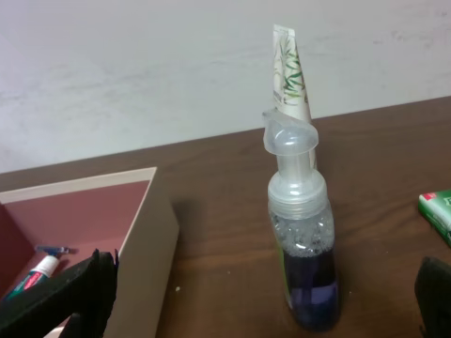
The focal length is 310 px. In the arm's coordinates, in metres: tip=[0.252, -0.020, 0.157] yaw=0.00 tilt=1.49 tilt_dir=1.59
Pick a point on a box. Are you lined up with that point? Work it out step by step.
Box: pixel (105, 212)
Going straight down, the gripper lands: below the picture
Error right in the picture ≈ -0.209 m
Error up in the picture ≈ 0.212 m
Picture right, in the arm's axes = (cos(yaw), sin(yaw)) = (cos(0.00), sin(0.00)) = (1.000, 0.000)
Picture up, in the arm's axes = (-sin(yaw), cos(yaw)) = (0.000, 1.000)
Move = error right × picture right + error up × picture up = -0.209 × (1.000, 0.000) + 0.212 × (0.000, 1.000) = (-0.209, 0.212) m
Goal = tip + move = (0.252, -0.020) + (-0.209, 0.212) = (0.043, 0.192) m
Distance to move = √((-0.209)² + 0.212²) = 0.298 m
Lined up (within 0.02 m)? 0.298 ≥ 0.02, so no
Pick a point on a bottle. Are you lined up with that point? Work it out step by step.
Bottle: pixel (302, 220)
Going straight down, the gripper lands: below the picture
Error right in the picture ≈ 0.013 m
Error up in the picture ≈ 0.089 m
Picture right, in the arm's axes = (cos(yaw), sin(yaw)) = (cos(0.00), sin(0.00)) = (1.000, 0.000)
Picture up, in the arm's axes = (-sin(yaw), cos(yaw)) = (0.000, 1.000)
Move = error right × picture right + error up × picture up = 0.013 × (1.000, 0.000) + 0.089 × (0.000, 1.000) = (0.013, 0.089) m
Goal = tip + move = (0.252, -0.020) + (0.013, 0.089) = (0.265, 0.069) m
Distance to move = √(0.013² + 0.089²) = 0.090 m
Lined up (within 0.02 m)? 0.090 ≥ 0.02, so no
